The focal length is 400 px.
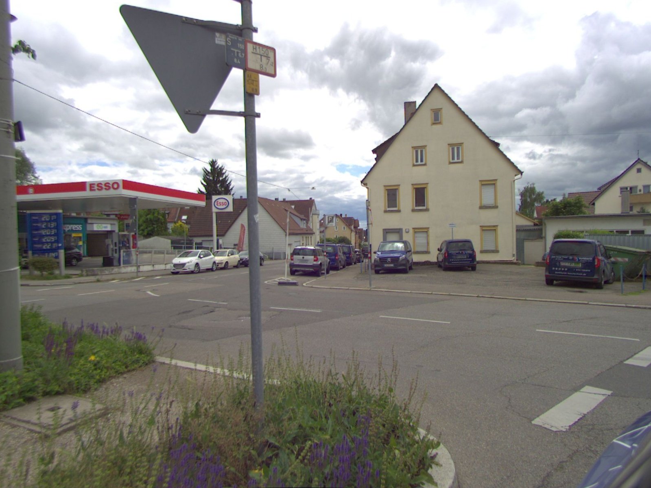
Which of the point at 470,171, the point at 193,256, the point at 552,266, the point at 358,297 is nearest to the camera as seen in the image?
the point at 358,297

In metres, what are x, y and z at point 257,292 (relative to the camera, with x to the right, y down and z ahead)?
(-2.29, 1.56, 13.43)

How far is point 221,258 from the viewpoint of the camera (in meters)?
29.2

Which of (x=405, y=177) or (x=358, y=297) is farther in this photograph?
(x=405, y=177)

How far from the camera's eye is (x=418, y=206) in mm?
29569

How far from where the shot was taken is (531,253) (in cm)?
3703

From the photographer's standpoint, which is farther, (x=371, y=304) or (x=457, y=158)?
(x=457, y=158)

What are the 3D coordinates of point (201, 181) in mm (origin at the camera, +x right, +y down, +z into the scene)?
(-24439, -11887, 77846)

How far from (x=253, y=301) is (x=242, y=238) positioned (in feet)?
128

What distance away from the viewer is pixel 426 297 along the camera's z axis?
12343mm

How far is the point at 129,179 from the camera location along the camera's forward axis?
2502 centimetres

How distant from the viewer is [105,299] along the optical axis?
36.5ft

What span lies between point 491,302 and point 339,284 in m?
6.16

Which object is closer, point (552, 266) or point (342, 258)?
point (552, 266)

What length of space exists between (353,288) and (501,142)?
73.2 feet

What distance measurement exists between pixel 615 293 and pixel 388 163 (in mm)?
18853

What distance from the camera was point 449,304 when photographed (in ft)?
35.5

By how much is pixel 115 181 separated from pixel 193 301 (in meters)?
17.2

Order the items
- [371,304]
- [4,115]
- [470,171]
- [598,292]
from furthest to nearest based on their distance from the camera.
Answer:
[470,171], [598,292], [371,304], [4,115]

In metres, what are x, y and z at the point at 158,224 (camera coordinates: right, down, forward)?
(-26.30, -2.95, 62.26)

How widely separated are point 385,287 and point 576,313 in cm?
642

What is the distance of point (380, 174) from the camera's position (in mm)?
30036

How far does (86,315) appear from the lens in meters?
8.65
